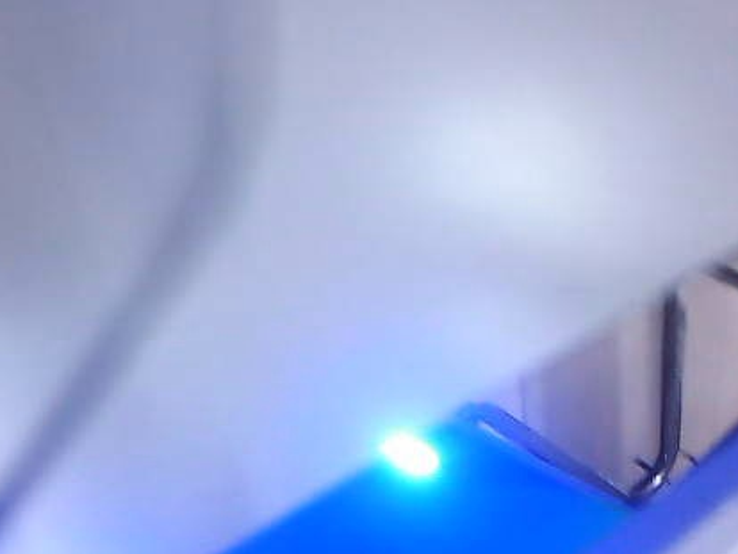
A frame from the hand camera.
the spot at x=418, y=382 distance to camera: 18.5 centimetres
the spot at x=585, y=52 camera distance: 17.9 centimetres
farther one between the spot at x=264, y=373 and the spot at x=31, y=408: The spot at x=264, y=373
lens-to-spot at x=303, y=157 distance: 14.5 centimetres
